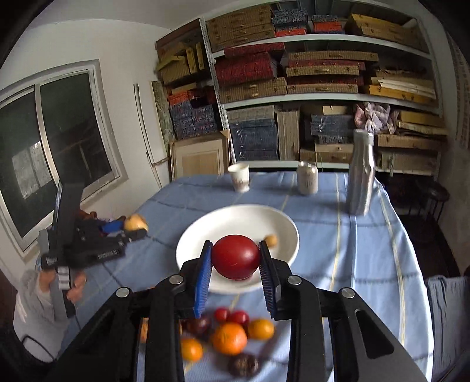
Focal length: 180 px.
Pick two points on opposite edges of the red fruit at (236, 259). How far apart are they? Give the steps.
True span ≈ 3.2 cm
Opposite edges: (236, 234), (236, 281)
Span in the image = 281 − 234 = 47 px
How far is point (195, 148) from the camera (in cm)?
154.4
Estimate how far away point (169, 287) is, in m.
0.074
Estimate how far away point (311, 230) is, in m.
0.390
